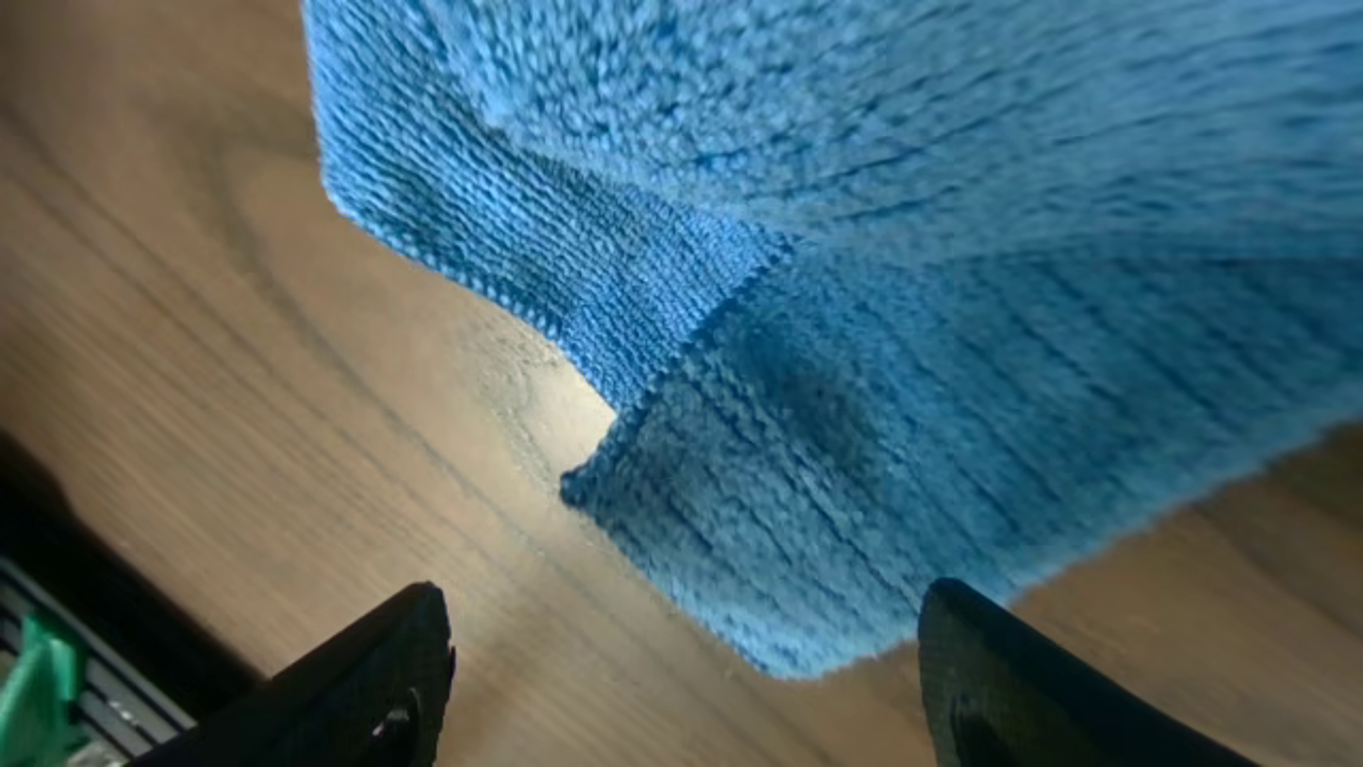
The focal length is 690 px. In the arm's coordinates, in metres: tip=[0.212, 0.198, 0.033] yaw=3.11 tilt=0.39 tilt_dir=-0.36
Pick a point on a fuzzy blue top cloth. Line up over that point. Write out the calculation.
Fuzzy blue top cloth: at (778, 254)
Spot straight below the gripper: (763, 488)
Error right in the picture ≈ 0.004 m
Error up in the picture ≈ 0.048 m
Picture right, in the arm's axes = (cos(yaw), sin(yaw)) = (cos(3.11), sin(3.11)) = (-1.000, 0.032)
Picture up, in the arm's axes = (-sin(yaw), cos(yaw)) = (-0.032, -1.000)
Move = error right × picture right + error up × picture up = 0.004 × (-1.000, 0.032) + 0.048 × (-0.032, -1.000) = (-0.006, -0.048) m
Goal = tip + move = (0.212, 0.198) + (-0.006, -0.048) = (0.206, 0.150) m
Distance to move = √((-0.006)² + (-0.048)²) = 0.048 m
Already lined up (within 0.02 m)? 0.048 ≥ 0.02, so no
